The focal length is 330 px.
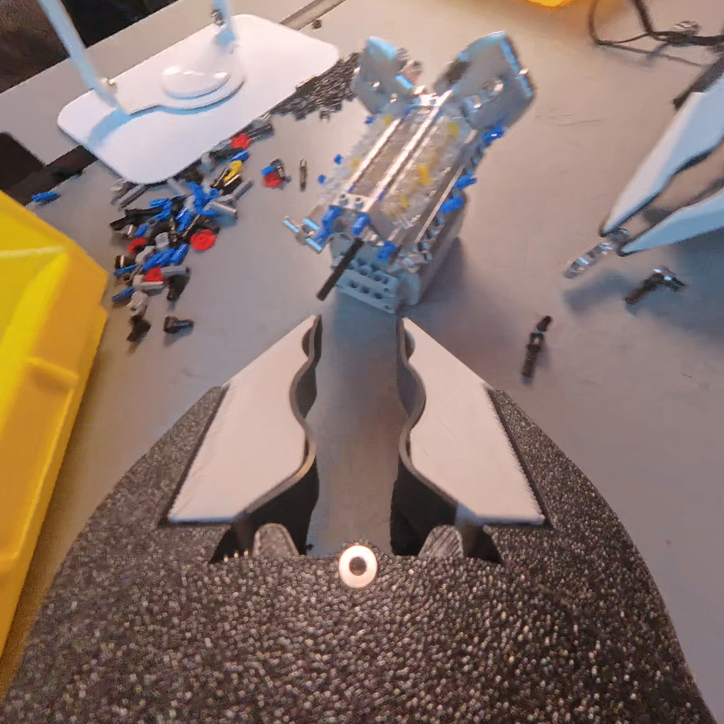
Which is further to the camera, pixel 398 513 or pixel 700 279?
pixel 700 279

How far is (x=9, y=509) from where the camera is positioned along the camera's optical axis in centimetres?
12.9

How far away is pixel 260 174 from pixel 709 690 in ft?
1.157

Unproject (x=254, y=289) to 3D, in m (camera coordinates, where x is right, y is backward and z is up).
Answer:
(-0.067, -0.207, 0.046)

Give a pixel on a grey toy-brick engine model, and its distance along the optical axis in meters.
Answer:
(400, 192), 0.144 meters

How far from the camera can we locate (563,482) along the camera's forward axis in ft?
0.229

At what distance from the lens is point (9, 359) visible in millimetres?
138

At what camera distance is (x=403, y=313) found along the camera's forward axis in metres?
0.192

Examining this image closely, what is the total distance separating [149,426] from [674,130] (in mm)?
299

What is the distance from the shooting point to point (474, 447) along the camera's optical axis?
3.06 inches

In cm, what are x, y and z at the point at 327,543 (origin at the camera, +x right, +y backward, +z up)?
(-1.5, -14.8, -8.0)

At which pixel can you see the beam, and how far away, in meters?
(588, 256), 0.180 meters

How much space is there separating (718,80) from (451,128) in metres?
0.118

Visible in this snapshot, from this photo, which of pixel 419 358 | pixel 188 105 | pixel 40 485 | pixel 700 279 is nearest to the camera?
pixel 419 358

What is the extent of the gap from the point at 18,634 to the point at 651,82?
51.4 cm

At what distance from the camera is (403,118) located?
162mm

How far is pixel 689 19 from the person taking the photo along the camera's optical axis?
28.4cm

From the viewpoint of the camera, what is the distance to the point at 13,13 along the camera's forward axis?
2.185 m

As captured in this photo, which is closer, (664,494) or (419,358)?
(419,358)
